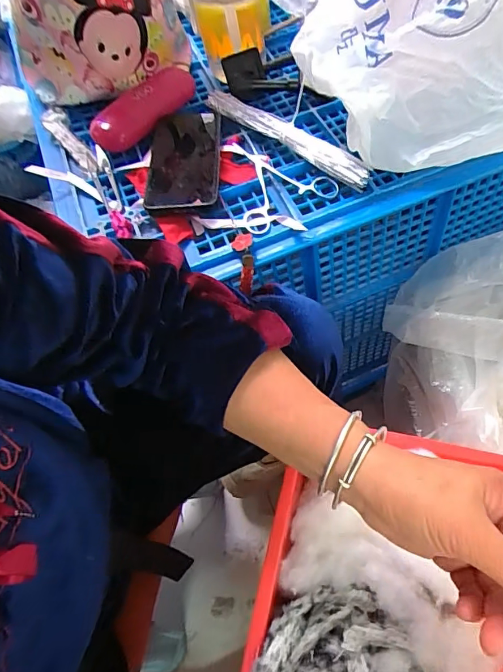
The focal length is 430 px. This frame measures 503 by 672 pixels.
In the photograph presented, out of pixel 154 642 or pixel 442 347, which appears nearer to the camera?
pixel 442 347

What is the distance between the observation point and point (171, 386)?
36.0cm

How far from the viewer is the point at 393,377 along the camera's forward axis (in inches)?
23.31

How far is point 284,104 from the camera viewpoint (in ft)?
1.923

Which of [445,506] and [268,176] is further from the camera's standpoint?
[268,176]

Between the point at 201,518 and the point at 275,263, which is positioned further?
the point at 201,518

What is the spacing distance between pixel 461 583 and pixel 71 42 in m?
0.648

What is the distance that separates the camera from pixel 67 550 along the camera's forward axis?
328 mm

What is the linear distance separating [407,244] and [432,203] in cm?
6.2

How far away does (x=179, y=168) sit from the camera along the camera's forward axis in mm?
679

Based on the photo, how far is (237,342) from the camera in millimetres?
331

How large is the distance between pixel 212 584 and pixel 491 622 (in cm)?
66.1

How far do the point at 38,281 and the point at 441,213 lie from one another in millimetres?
441

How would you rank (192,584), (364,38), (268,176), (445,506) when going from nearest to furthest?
(445,506)
(364,38)
(268,176)
(192,584)

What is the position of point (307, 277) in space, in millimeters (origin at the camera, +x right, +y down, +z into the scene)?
(73, -69, 525)

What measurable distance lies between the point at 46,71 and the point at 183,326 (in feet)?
1.453

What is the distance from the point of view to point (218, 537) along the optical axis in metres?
0.799

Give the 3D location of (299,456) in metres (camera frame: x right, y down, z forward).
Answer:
(0.036, 0.086, 0.298)

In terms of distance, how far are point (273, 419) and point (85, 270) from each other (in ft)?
0.528

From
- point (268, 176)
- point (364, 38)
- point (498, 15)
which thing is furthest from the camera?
point (268, 176)

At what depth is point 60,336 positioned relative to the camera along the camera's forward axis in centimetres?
30.4

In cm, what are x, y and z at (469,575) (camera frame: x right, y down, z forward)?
(13.8, 15.2, 25.0)

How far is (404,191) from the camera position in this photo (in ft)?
1.523
